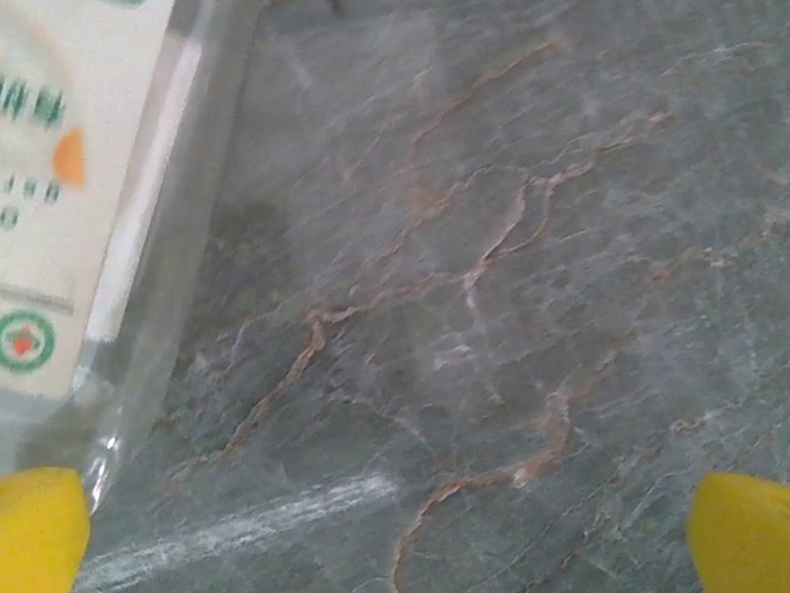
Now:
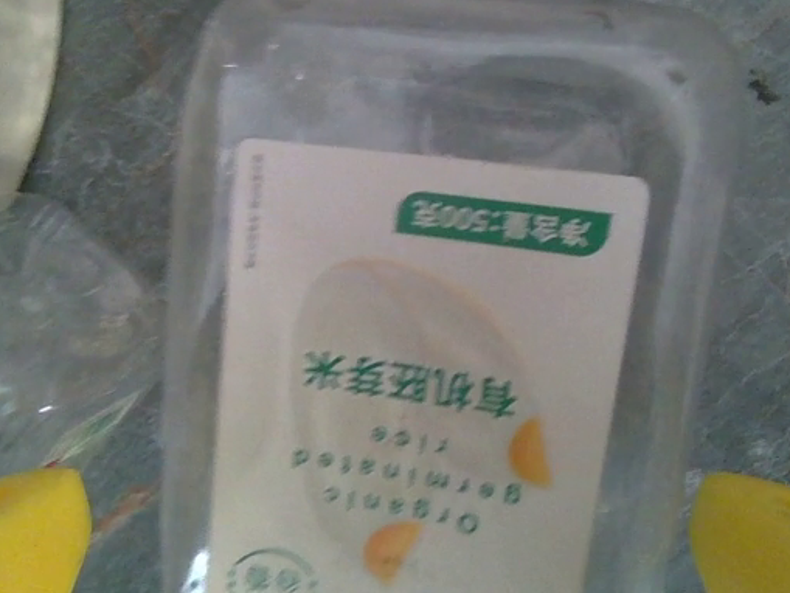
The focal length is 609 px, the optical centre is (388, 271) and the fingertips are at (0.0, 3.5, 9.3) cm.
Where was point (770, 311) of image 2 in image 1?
[326, 168]
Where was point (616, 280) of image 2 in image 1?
[154, 22]
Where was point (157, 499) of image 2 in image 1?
out of view
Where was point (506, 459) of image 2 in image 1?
[50, 162]
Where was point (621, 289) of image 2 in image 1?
[156, 30]
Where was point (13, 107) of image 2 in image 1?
out of view
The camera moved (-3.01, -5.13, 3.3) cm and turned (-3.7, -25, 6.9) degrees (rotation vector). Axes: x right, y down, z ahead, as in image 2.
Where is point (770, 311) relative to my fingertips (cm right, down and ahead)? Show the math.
Same point in image 1: (326, 168)
Lens distortion: small
With the camera's turn undone = (326, 168) rotated by (3.7, 25, -6.9) degrees = (585, 112)
Disparity in y = 112 - 311 = -199 px
Pixels from centre = 112 - 271 = -159 px
Depth = (focal length × move down - pixels from centre × move ahead) / disparity = (609 × (-5.13) - (-159) × 3.3) / (-199) = (-3124.17 - (-524.7)) / (-199) = -2599.47 / (-199) = 13.1 cm
Right of the camera = (x - centre x) × depth / focal length = (770 - 388) × 13.1 / 609 = 8.2 cm
Down from the camera = (y - centre y) × depth / focal length = (311 - 271) × 13.1 / 609 = 0.9 cm
Offset = (right, down, depth) - fingertips = (8.2, 0.9, 13.1) - (0.0, 3.5, 9.3) = (8.2, -2.6, 3.8) cm
Would the fingertips close on that exact spot? no
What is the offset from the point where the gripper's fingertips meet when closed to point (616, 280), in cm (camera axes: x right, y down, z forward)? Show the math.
Same point in image 1: (154, 22)
Lens distortion: small
With the camera's turn undone = (154, 22) rotated by (3.7, 25, -6.9) degrees = (399, 8)
Disparity in y = 8 - 280 = -272 px
Pixels from centre = 8 - 271 = -263 px
Depth = (focal length × move down - pixels from centre × move ahead) / disparity = (609 × (-5.13) - (-263) × 3.3) / (-272) = (-3124.17 - (-867.9)) / (-272) = -2256.27 / (-272) = 8.3 cm
Right of the camera = (x - centre x) × depth / focal length = (616 - 388) × 8.3 / 609 = 3.1 cm
Down from the camera = (y - centre y) × depth / focal length = (280 - 271) × 8.3 / 609 = 0.1 cm
Offset = (right, down, depth) - fingertips = (3.1, 0.1, 8.3) - (0.0, 3.5, 9.3) = (3.1, -3.4, -1.0) cm
Would the fingertips close on that exact spot? no
